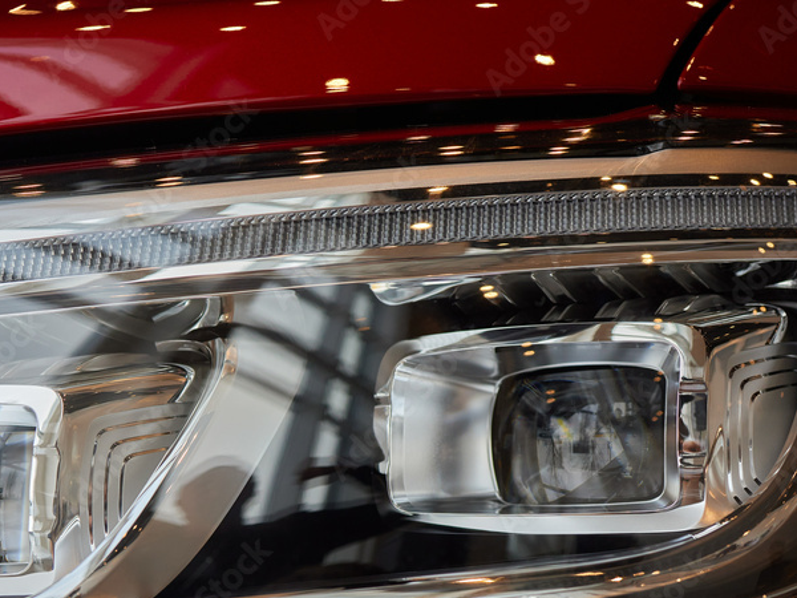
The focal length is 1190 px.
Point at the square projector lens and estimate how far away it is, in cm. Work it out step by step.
Position in the image: (581, 436)
Edge pixels: (493, 447), (663, 427)
Size in the image = √((663 − 493)² + (447 − 427)²) = 171 px
Physical size ≈ 4.8 cm
Distance = focal length × physical size / size in the image = 1190 × 4.8 / 171 = 33.4 cm
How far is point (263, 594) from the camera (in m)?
0.339
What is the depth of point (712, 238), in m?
0.323
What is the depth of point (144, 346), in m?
0.349
